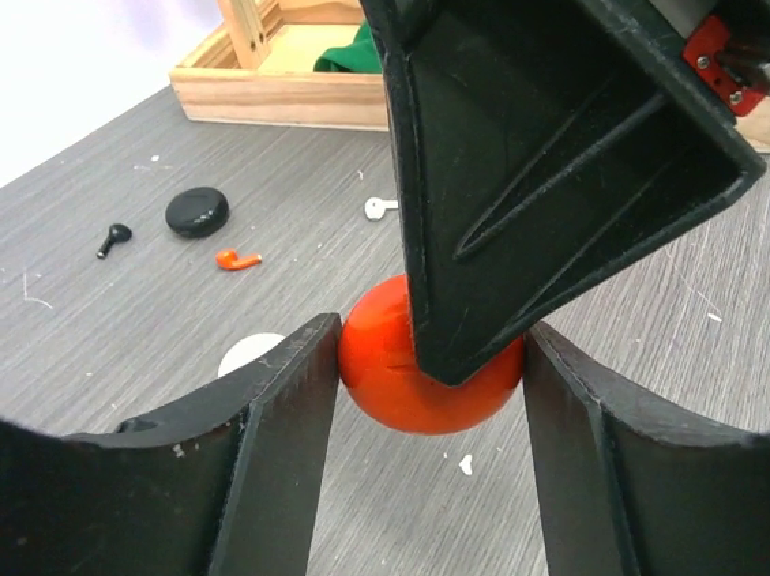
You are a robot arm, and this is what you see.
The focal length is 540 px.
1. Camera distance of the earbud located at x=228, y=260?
~39.7 cm.
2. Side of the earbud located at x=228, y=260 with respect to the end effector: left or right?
Left.
